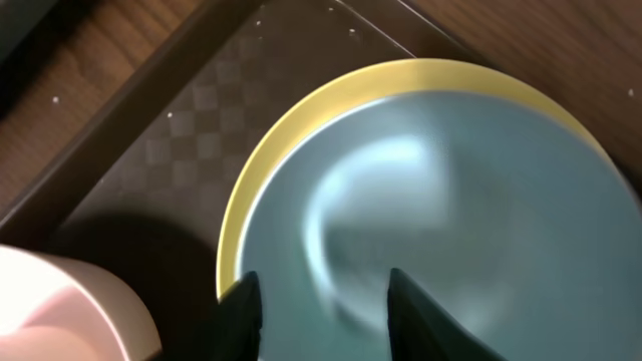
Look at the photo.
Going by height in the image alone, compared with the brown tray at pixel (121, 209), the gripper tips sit lower.
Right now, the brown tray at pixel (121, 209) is 4.5 in from the gripper tips.
